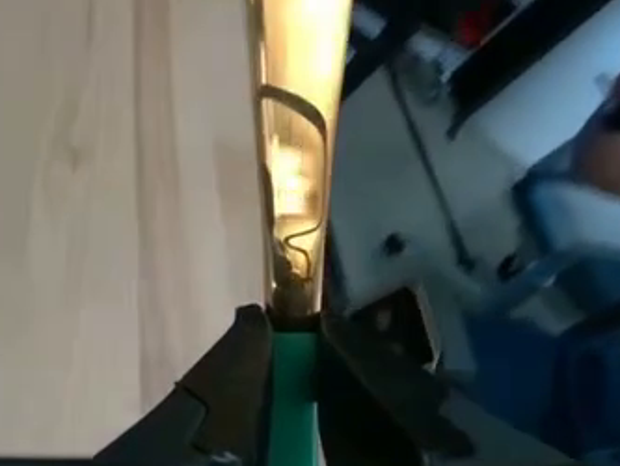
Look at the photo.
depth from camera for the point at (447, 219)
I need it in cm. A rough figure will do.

227

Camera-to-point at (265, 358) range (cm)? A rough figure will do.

8

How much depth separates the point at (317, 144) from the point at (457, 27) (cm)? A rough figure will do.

56

